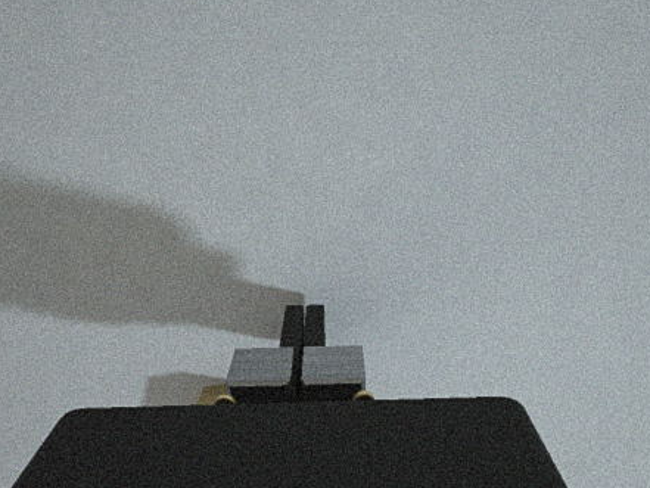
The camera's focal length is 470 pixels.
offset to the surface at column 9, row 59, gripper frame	left by 8.4 centimetres, up by 8.9 centimetres, forward by 0.7 centimetres
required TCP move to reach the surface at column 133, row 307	left by 6.3 centimetres, up by 0.6 centimetres, forward by 0.7 centimetres
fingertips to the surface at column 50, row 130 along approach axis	0.7 centimetres
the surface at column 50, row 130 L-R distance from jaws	left by 7.7 centimetres
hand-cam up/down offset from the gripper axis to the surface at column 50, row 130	up by 6.9 centimetres
